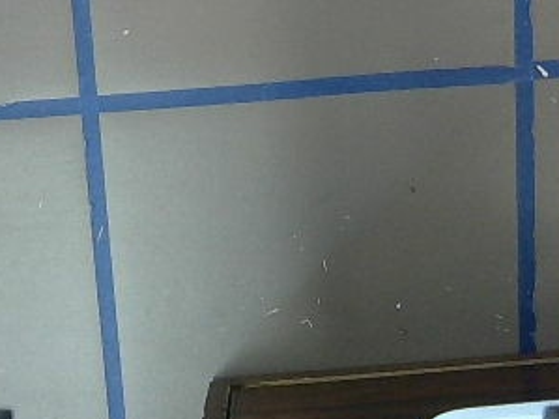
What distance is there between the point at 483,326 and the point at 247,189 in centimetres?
15.4

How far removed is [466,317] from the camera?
50.2cm

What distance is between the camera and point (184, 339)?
501 millimetres

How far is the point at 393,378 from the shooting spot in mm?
489

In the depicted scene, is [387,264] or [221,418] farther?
[387,264]

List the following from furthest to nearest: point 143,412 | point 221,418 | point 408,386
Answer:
point 143,412, point 408,386, point 221,418

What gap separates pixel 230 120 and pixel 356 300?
0.12 m

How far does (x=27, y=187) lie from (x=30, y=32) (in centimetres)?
8.7

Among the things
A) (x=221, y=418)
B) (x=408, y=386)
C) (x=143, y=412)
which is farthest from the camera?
(x=143, y=412)

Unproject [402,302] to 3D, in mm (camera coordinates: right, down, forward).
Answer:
(69, 52, 500)

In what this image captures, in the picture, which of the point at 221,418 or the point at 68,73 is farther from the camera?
the point at 68,73

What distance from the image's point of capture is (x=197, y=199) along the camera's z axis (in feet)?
1.60

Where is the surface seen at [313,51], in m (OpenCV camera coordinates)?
(0.018, -0.086, 0.479)

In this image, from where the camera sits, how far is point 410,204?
1.612 feet

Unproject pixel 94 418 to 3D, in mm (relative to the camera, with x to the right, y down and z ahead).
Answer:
(-109, 122, 507)

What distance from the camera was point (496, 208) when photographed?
493mm

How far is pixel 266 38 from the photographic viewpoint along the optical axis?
477 mm

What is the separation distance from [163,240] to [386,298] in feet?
0.43

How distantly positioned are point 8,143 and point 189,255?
0.394 ft

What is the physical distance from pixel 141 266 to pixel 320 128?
12.8 cm

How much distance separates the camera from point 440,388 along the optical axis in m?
0.47

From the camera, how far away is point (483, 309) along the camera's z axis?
0.50 m

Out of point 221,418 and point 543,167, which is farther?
point 543,167
